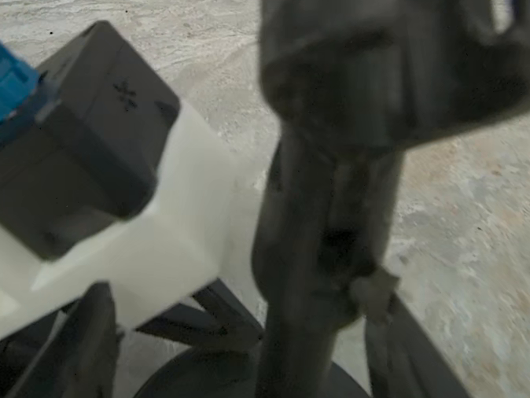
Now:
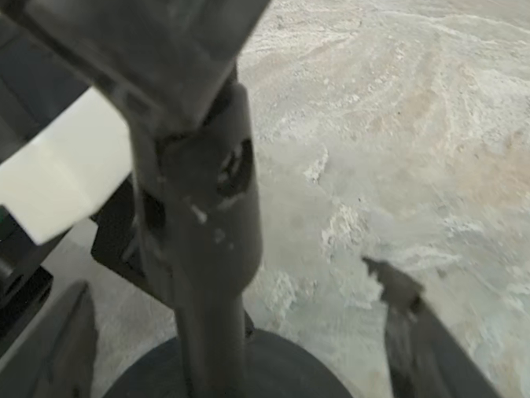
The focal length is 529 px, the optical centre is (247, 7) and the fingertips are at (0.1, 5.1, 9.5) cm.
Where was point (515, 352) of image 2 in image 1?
[481, 318]
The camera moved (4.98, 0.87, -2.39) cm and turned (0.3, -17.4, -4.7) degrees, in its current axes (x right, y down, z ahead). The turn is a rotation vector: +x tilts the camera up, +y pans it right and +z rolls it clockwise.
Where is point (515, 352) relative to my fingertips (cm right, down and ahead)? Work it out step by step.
In image 1: (481, 318)
Lens distortion: small
With the camera's turn undone = (481, 318) rotated by (-0.3, 17.4, 4.7) degrees = (677, 416)
Parallax in x = 677 − 515 = 162 px
Pixels from centre = 677 − 247 = 430 px
Depth = (focal length × move right − pixels from centre × move ahead) / parallax = (529 × 4.98 − 430 × (-2.39)) / 162 = (2634.42 − (-1027.7)) / 162 = 3662.12 / 162 = 22.6 cm
Right of the camera ≈ 11.5 cm
Down from the camera ≈ 13.8 cm
Offset = (right, down, depth) − fingertips = (11.5, 13.8, 22.6) − (0.1, 5.1, 9.5) = (11.4, 8.7, 13.1) cm
Would the fingertips close on that exact spot? no
